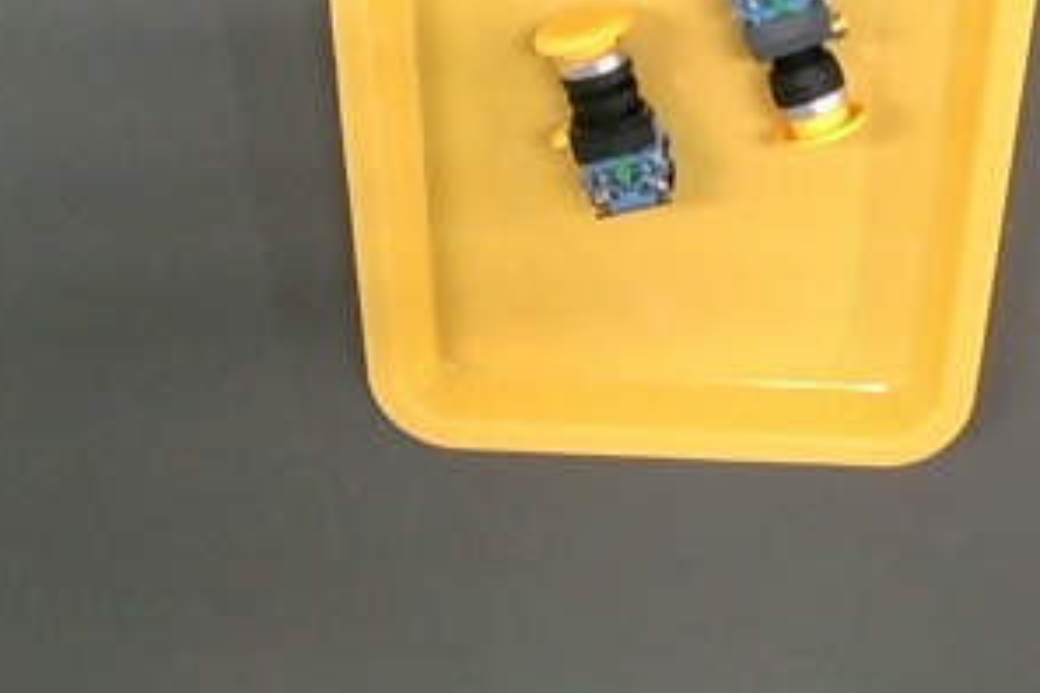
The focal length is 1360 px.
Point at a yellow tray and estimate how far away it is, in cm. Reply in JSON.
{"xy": [635, 330], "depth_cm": 61.4}
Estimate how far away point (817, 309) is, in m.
0.608
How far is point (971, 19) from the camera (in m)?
0.538
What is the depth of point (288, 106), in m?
0.566
